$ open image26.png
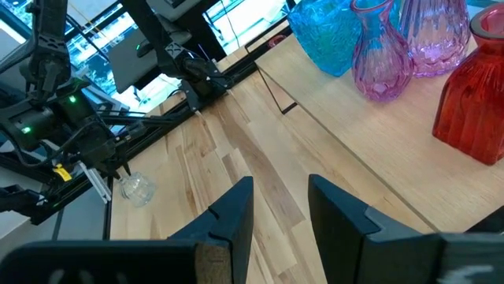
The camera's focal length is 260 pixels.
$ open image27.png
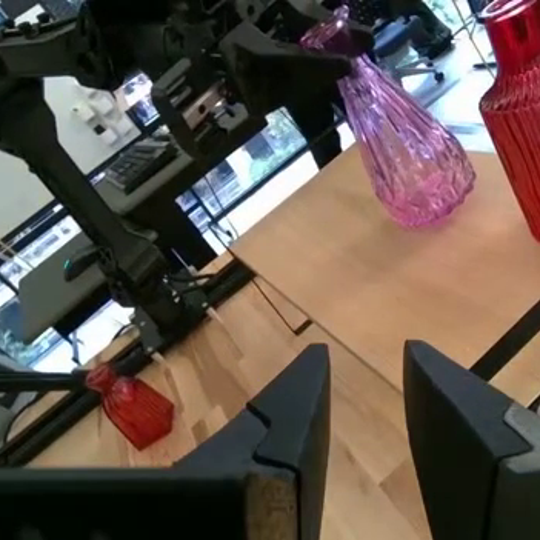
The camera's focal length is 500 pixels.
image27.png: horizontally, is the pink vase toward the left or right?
right

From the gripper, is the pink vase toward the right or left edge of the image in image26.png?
right

